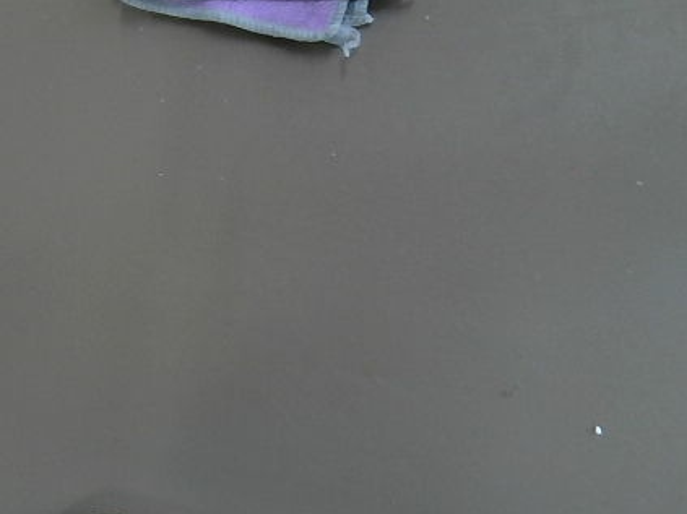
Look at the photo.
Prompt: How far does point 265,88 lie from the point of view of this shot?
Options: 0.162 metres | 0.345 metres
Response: 0.345 metres

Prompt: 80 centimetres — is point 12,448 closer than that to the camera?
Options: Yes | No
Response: Yes

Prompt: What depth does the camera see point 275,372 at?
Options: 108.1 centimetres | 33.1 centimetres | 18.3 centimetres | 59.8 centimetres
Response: 33.1 centimetres

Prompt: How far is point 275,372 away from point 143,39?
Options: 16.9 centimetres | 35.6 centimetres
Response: 16.9 centimetres

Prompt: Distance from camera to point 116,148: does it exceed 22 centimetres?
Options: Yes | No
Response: Yes

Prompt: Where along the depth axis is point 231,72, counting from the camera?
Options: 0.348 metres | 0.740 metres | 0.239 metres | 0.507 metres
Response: 0.348 metres

